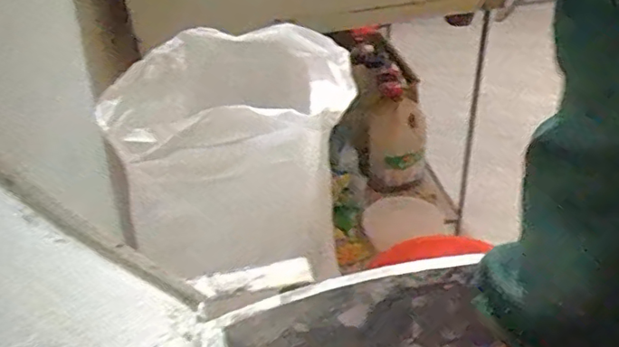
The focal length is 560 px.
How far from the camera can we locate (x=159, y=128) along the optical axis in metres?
0.59

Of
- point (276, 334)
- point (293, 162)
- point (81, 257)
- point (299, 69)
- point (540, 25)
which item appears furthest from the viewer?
point (540, 25)

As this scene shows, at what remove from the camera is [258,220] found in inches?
25.67

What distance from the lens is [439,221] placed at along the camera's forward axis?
4.677 ft

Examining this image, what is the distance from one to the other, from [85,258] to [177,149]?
0.837ft

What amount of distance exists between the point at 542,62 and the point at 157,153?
36.72 inches

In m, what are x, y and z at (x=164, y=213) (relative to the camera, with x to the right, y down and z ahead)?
(-0.173, 0.048, 0.660)

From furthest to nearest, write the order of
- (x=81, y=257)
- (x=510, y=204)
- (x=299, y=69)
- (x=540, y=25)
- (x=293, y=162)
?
1. (x=510, y=204)
2. (x=540, y=25)
3. (x=299, y=69)
4. (x=293, y=162)
5. (x=81, y=257)

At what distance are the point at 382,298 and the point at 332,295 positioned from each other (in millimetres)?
37

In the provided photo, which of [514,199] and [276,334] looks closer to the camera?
[276,334]

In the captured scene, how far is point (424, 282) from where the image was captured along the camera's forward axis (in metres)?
0.40

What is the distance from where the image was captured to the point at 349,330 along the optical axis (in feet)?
1.37

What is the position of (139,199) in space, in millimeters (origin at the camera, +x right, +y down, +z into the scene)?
(-200, 30, 656)

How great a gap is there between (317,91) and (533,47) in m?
0.63

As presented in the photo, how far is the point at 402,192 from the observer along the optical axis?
137.5 centimetres

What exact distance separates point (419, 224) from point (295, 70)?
2.234 ft

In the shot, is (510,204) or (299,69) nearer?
(299,69)

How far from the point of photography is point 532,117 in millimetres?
1300

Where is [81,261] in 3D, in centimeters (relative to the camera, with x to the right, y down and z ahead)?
(-14.3, 5.6, 35.0)

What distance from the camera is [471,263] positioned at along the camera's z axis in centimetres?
39.2

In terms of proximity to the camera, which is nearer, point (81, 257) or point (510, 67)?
point (81, 257)

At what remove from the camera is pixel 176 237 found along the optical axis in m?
0.68

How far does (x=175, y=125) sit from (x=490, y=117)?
87.0 centimetres
